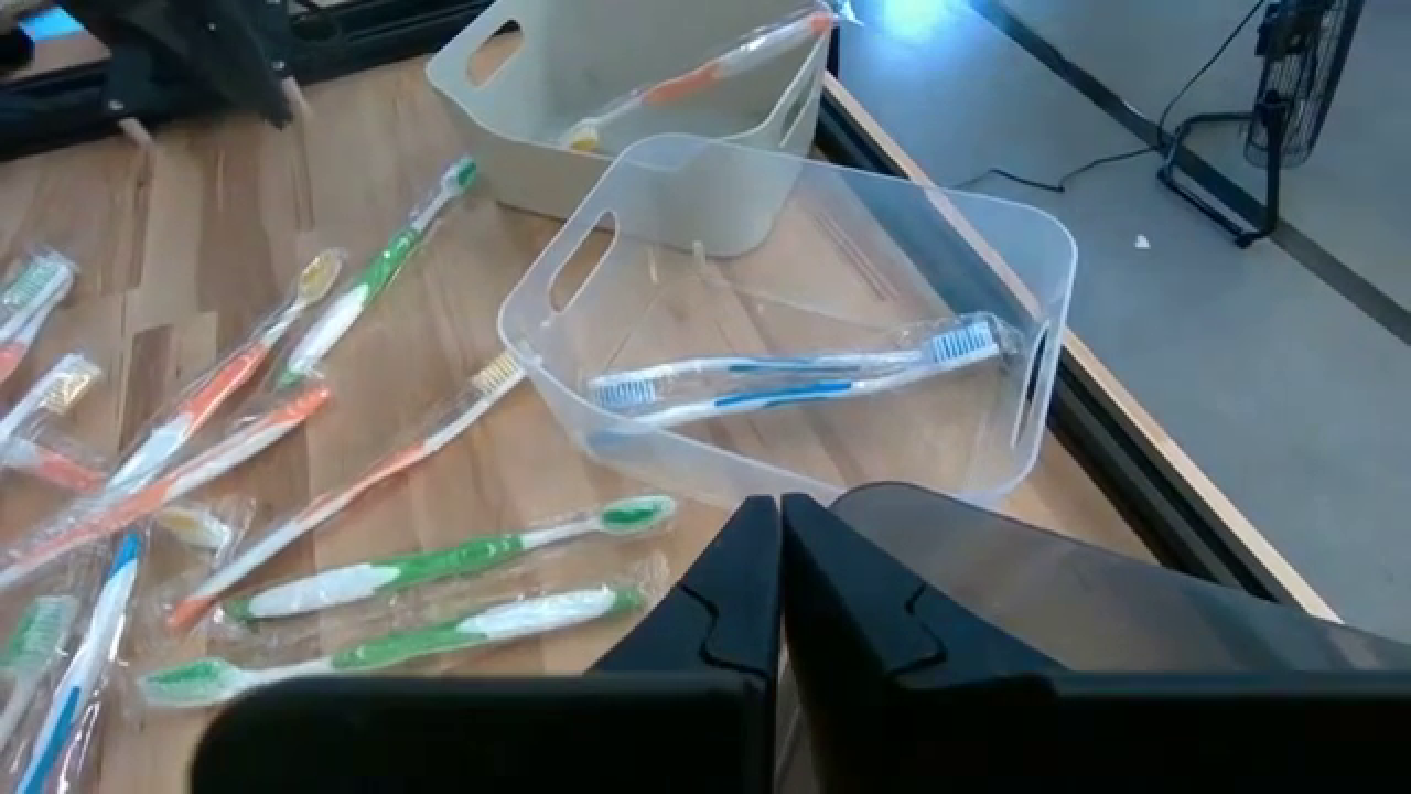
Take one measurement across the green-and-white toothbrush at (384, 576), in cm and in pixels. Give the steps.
Physical span ≈ 18.5 cm
Endpoints: (227, 614), (675, 506)
Span in pixels = √((675 − 227)² + (614 − 506)²) = 461 px
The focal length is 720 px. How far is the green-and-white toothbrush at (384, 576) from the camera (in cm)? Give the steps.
Depth = focal length × physical span / span in pixels = 720 × 18.5 / 461 = 28.9 cm
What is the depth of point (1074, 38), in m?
2.061
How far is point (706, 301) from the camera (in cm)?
37.4
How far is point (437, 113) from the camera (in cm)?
49.4
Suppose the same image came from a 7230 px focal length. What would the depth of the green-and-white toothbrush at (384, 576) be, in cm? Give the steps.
Depth = focal length × physical span / span in pixels = 7230 × 18.5 / 461 = 290.1 cm
